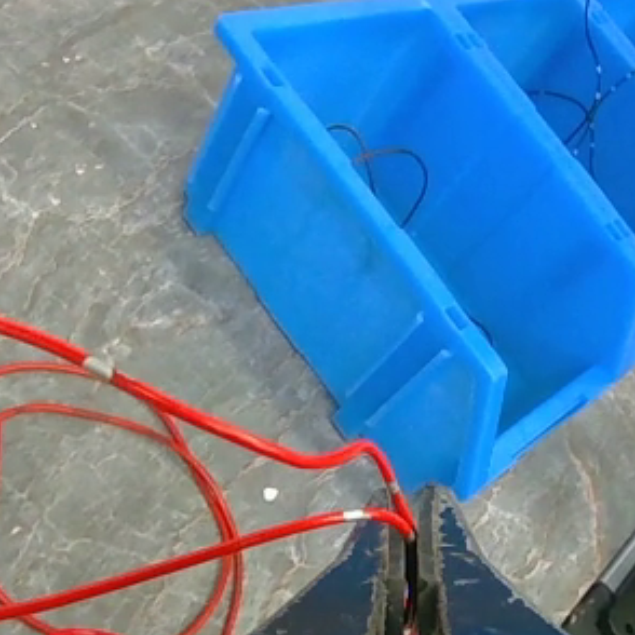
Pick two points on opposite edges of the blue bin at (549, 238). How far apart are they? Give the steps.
True size ≈ 24.8 cm
Edges: (341, 2), (634, 363)
Apparent size = √((634 - 341)² + (363 - 2)²) = 465 px
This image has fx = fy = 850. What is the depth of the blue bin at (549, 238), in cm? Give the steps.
Depth = focal length × true size / apparent size = 850 × 24.8 / 465 = 45.3 cm
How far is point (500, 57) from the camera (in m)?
0.561
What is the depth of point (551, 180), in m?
0.459
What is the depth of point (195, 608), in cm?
36.0
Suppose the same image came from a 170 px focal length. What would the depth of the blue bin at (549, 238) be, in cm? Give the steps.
Depth = focal length × true size / apparent size = 170 × 24.8 / 465 = 9.1 cm
